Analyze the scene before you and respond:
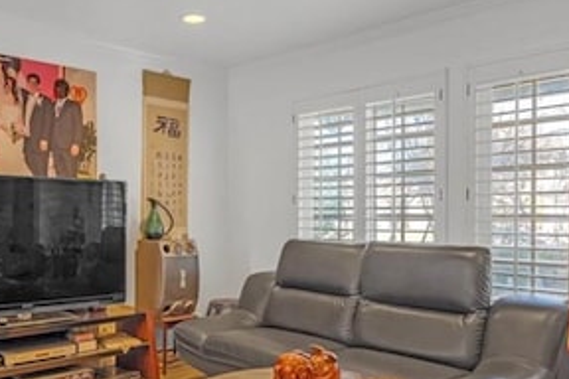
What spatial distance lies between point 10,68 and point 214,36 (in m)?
1.42

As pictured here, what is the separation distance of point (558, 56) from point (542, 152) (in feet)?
1.73

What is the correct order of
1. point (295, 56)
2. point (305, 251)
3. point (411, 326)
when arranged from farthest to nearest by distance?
point (295, 56) > point (305, 251) > point (411, 326)

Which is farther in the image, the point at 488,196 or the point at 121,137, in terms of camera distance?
the point at 121,137

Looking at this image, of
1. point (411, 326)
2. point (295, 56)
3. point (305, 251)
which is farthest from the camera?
point (295, 56)

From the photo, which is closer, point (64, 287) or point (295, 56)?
point (64, 287)

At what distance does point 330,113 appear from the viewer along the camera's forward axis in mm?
4406

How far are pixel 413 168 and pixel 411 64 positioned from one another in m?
0.69

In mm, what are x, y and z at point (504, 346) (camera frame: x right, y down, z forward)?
(1076, 788, 2971)

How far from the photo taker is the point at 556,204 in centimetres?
334

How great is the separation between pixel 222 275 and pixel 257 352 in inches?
76.5

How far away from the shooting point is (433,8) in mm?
3786

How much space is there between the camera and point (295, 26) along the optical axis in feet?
13.3

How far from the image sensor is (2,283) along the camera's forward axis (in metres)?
3.21

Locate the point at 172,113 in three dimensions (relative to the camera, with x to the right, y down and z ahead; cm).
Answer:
(-92, -61, 465)

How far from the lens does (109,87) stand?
4.21m

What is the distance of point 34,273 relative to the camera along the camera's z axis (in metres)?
3.36

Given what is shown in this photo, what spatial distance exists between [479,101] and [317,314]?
162 centimetres

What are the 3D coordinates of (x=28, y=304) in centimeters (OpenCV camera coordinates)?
(-155, 70, 331)

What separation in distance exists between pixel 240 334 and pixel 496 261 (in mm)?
1582

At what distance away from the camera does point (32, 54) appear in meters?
3.75

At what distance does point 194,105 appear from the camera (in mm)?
4856
